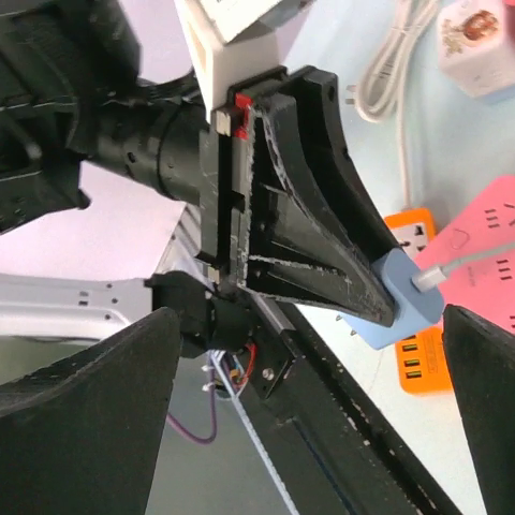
Prompt: The orange power strip at <424, 376> or the light-blue plug: which is closer to the fingertips of the gripper?
Response: light-blue plug

Prompt: which way must the pink triangular power strip at <500, 287> travel sideways to end up centred in the photo?
Response: left

Prompt: Up or down in the image: which way must the pink triangular power strip at <500, 287> move to reach the orange power strip at <424, 376>?
Response: down

